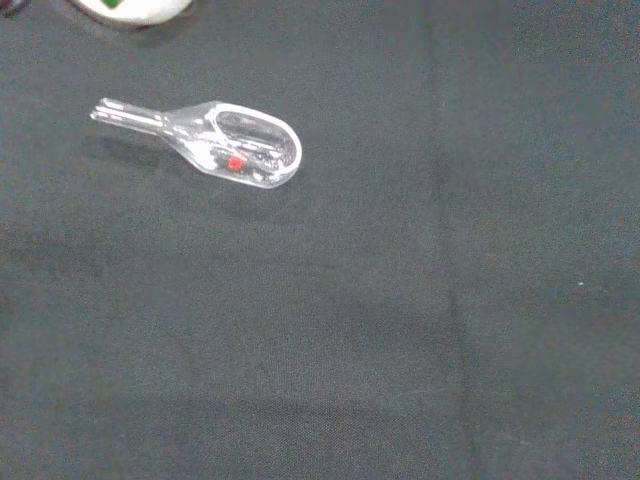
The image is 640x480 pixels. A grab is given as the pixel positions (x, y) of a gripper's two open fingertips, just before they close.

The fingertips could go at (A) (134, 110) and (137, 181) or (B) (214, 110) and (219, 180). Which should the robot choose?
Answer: B

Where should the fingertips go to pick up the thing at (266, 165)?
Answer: [[186, 185], [233, 97]]

